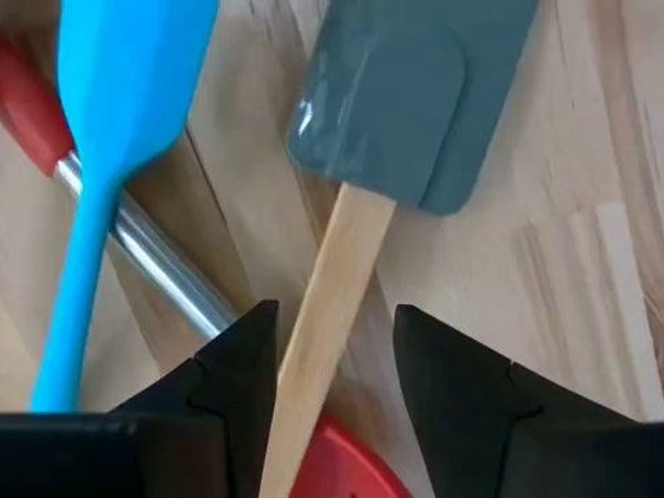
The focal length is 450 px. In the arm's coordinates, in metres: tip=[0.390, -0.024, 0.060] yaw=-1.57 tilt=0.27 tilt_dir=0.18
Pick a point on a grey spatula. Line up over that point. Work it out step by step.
Grey spatula: at (417, 101)
Where the gripper would land: (333, 304)
Error right in the image ~ 0.024 m
Error up in the image ~ 0.061 m
Image right, in the arm's axes = (cos(yaw), sin(yaw)) = (cos(-1.57), sin(-1.57)) = (0.001, -1.000)
Image up, in the arm's axes = (-sin(yaw), cos(yaw)) = (1.000, 0.001)
Move = error right * image right + error up * image up = 0.024 * (0.001, -1.000) + 0.061 * (1.000, 0.001) = (0.061, -0.024) m
Target = tip + move = (0.390, -0.024) + (0.061, -0.024) = (0.451, -0.048) m
Length of the move = sqrt(0.061**2 + (-0.024)**2) = 0.066 m
Lined up to begin with (within 0.02 m)? 0.066 >= 0.02, so no
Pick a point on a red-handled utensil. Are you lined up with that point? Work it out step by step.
Red-handled utensil: at (25, 103)
Where the gripper would land: (333, 304)
Error right in the image ~ -0.089 m
Error up in the image ~ 0.061 m
Image right, in the arm's axes = (cos(yaw), sin(yaw)) = (cos(-1.57), sin(-1.57)) = (0.001, -1.000)
Image up, in the arm's axes = (-sin(yaw), cos(yaw)) = (1.000, 0.001)
Move = error right * image right + error up * image up = -0.089 * (0.001, -1.000) + 0.061 * (1.000, 0.001) = (0.061, 0.089) m
Target = tip + move = (0.390, -0.024) + (0.061, 0.089) = (0.451, 0.065) m
Length of the move = sqrt(0.061**2 + 0.089**2) = 0.108 m
Lined up (within 0.02 m)? 0.108 >= 0.02, so no
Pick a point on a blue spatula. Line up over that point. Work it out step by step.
Blue spatula: at (114, 125)
Where the gripper would land: (333, 304)
Error right in the image ~ -0.058 m
Error up in the image ~ 0.052 m
Image right, in the arm's axes = (cos(yaw), sin(yaw)) = (cos(-1.57), sin(-1.57)) = (0.001, -1.000)
Image up, in the arm's axes = (-sin(yaw), cos(yaw)) = (1.000, 0.001)
Move = error right * image right + error up * image up = -0.058 * (0.001, -1.000) + 0.052 * (1.000, 0.001) = (0.052, 0.058) m
Target = tip + move = (0.390, -0.024) + (0.052, 0.058) = (0.442, 0.034) m
Length of the move = sqrt(0.052**2 + 0.058**2) = 0.078 m
Lined up to begin with (within 0.02 m)? 0.078 >= 0.02, so no
